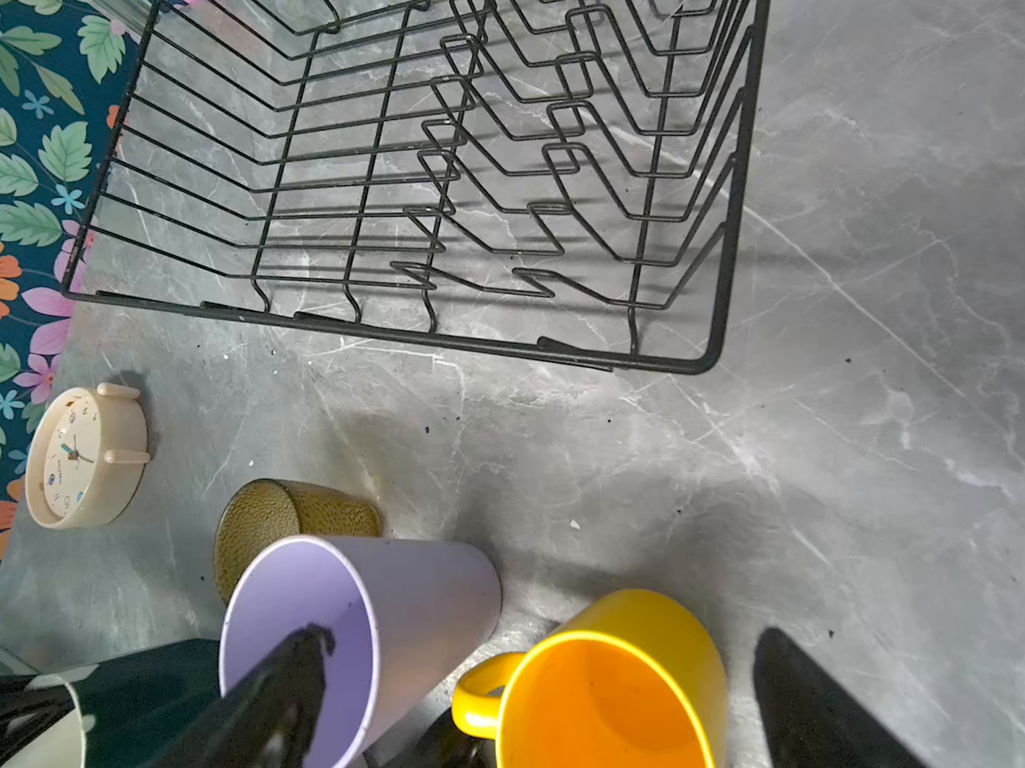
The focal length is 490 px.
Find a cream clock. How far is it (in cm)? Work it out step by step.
Location: (87, 461)
Endpoints: (77, 387), (93, 525)
Size in pixels = √((93 − 77)² + (525 − 387)²) = 139 px
Physical size ≈ 13.1 cm
Depth = focal length × physical size / size in pixels = 490 × 13.1 / 139 = 46.2 cm
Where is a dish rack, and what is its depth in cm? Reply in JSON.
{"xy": [434, 151], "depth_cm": 37.2}
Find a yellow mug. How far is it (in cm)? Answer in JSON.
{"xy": [603, 726], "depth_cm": 24.9}
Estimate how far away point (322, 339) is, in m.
0.402
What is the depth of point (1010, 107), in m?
0.242
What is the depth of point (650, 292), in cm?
29.8
